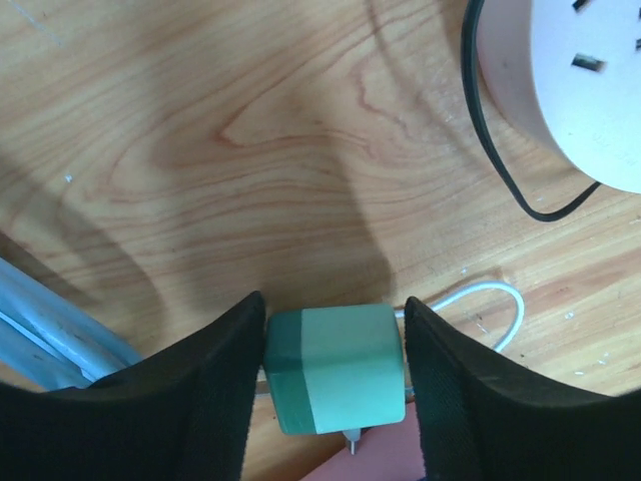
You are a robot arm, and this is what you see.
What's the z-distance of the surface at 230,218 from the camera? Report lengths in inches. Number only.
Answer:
5.3
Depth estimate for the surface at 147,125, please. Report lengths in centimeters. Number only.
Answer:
11.8
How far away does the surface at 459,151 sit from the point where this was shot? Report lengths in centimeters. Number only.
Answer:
13.0
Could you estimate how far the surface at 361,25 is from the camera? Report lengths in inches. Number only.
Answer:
4.3
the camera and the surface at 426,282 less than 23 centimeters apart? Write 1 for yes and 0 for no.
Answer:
1
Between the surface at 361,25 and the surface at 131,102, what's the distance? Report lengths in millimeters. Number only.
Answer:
63
